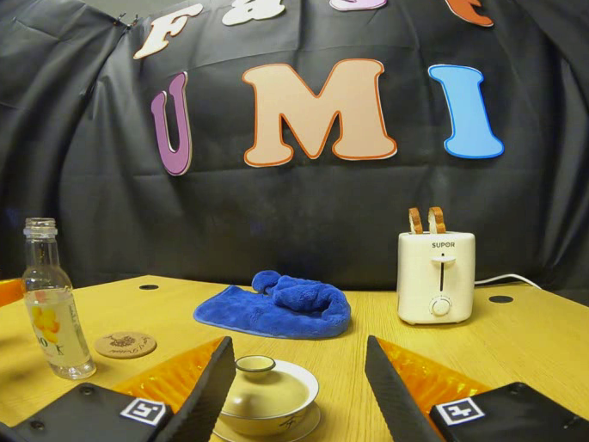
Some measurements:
how much behind the blue cloth at x=280, y=307 is the spot at x=168, y=70
Measure in centimetres.
About 24.7 centimeters.
Find the depth of the spot at x=171, y=322. Measure in centimetres.
About 45.5 centimeters.
Which one's nearer, the teacup lid at x=258, y=368 or the coaster at x=125, y=345?
The teacup lid.
What is the distance between the toaster at x=437, y=273 and the teacup lid at x=258, y=368, measured point to point? Measure in centimetres.
About 37.4 centimeters.
Can you tell how much farther the camera is from the toaster at x=437, y=273 than from the spot at x=220, y=346? Measure in centimetres.
About 28.8 centimeters.
